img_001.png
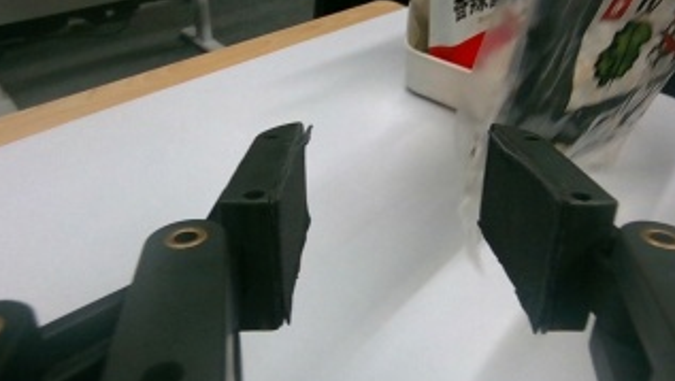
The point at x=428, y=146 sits 41.4cm from the camera.
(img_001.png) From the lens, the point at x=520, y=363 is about 25.9cm away.
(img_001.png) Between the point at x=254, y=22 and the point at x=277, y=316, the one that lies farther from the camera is the point at x=254, y=22.
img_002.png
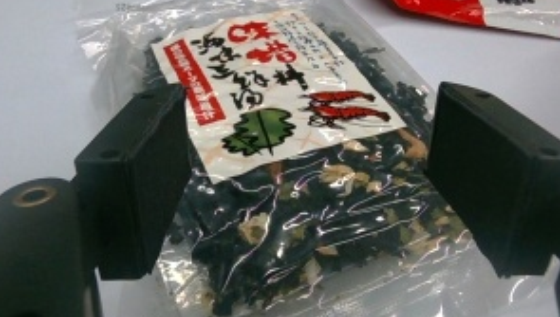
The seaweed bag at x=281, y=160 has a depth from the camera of 17.6cm.
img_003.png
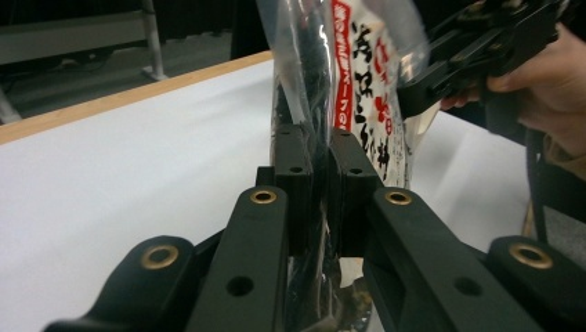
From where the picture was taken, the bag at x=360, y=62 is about 15.5cm away.
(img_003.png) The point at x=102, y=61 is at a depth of 197.6cm.
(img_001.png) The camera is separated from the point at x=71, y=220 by 32.5cm.
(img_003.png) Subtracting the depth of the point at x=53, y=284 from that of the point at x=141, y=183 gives 10.3cm.
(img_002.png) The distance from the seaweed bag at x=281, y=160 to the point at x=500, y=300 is 10.5cm.
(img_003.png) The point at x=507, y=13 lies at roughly 20.9cm from the camera.
